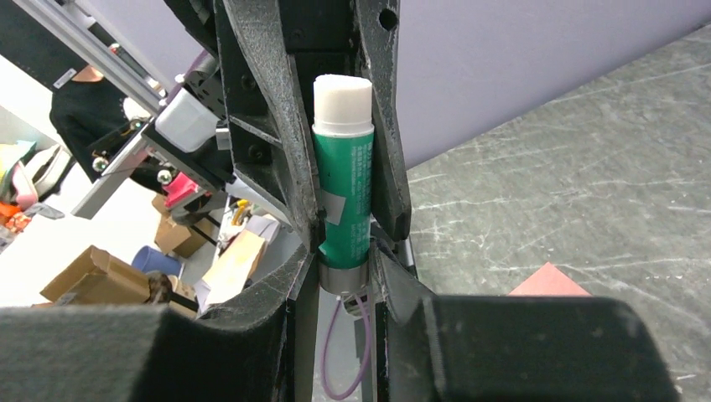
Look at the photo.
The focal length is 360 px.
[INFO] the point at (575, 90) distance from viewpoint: 69.4 cm
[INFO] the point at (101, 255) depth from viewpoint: 133.2 cm
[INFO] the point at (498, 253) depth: 57.4 cm
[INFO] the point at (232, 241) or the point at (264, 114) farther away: the point at (232, 241)
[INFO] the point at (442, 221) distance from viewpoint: 67.5 cm
